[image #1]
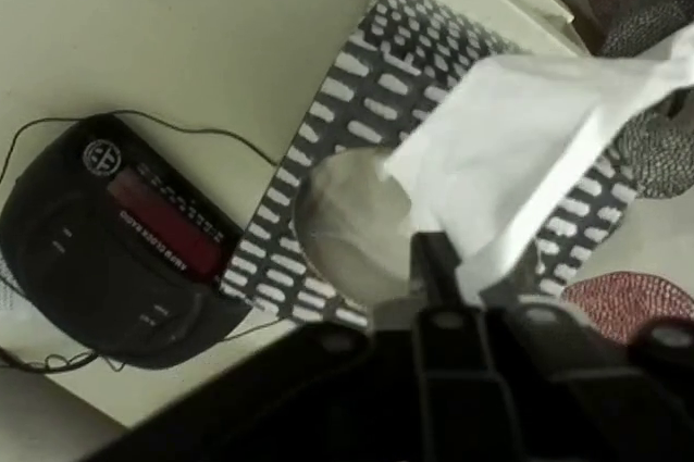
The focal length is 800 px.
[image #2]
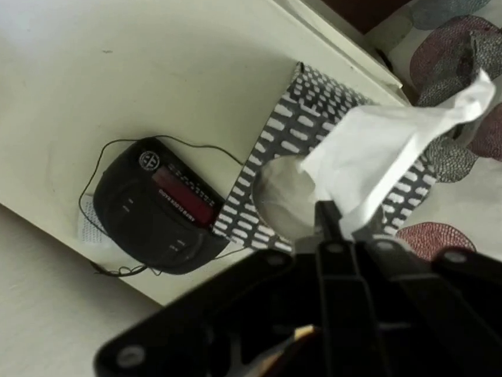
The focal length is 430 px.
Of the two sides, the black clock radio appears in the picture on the left.
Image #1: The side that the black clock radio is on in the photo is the left.
